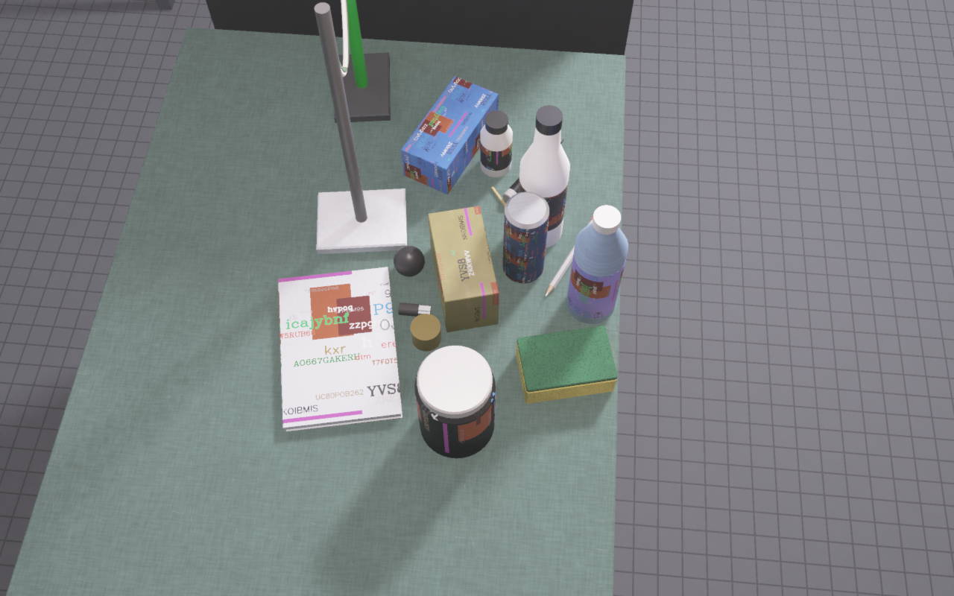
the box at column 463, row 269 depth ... 1198 millimetres.
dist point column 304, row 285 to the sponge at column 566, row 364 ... 348 millimetres.
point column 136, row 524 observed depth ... 1126 millimetres.
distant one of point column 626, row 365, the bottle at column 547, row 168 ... Point column 626, row 365.
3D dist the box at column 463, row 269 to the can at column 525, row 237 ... 83 millimetres.
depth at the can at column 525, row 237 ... 1180 millimetres.
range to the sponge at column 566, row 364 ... 1177 millimetres.
